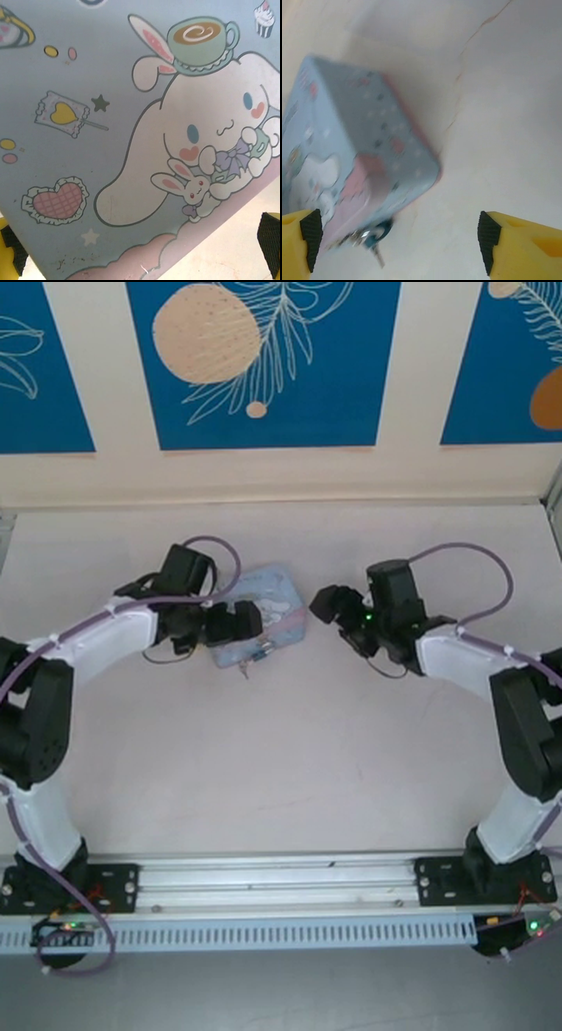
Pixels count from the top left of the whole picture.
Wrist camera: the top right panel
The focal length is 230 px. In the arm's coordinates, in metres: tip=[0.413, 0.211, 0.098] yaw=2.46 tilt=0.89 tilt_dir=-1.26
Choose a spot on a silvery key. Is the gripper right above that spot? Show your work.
Silvery key: at (367, 237)
Going straight down, the gripper lands at: (491, 188)
Offset right in the picture: about -0.098 m
Offset up in the picture: about -0.057 m
Picture right, in the arm's axes = (cos(yaw), sin(yaw)) = (cos(2.46), sin(2.46)) = (-0.777, 0.630)
Picture up, in the arm's axes = (-sin(yaw), cos(yaw)) = (-0.630, -0.777)
Move = offset right * picture right + offset up * picture up = -0.098 * (-0.777, 0.630) + (-0.057) * (-0.630, -0.777) = (0.112, -0.017) m
Target = tip + move = (0.413, 0.211) + (0.112, -0.017) = (0.525, 0.194) m
Length of the move = sqrt(0.112^2 + (-0.017)^2) = 0.113 m
Lined up (within 0.02 m)? 0.113 >= 0.02, so no
